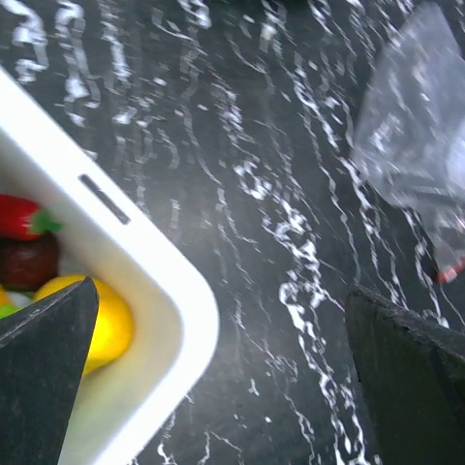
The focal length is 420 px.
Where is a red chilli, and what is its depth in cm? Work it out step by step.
Position in the image: (13, 218)
Edge pixels: (16, 239), (24, 199)
Size in the image = sqrt((24 - 16)^2 + (239 - 199)^2) = 41 px
True size ≈ 2.8 cm
Depth = focal length * true size / size in the image = 420 * 2.8 / 41 = 28.7 cm
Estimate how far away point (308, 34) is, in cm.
48.9
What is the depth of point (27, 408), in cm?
9.8
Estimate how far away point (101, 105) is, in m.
0.39
